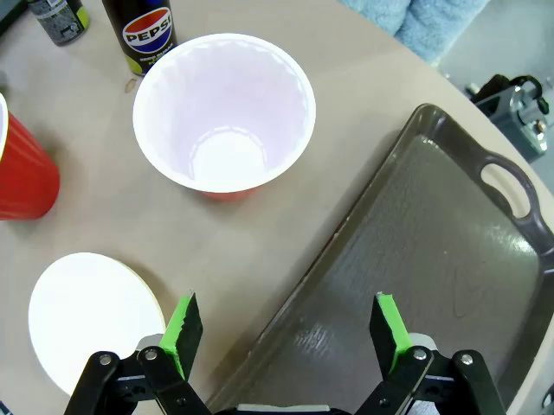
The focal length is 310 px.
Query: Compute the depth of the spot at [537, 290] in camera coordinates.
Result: 28 cm.
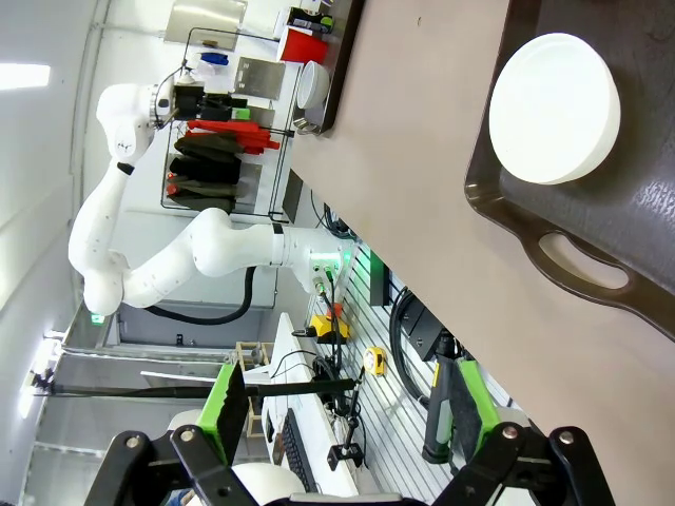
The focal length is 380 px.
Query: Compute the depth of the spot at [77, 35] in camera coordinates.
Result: 284 cm.
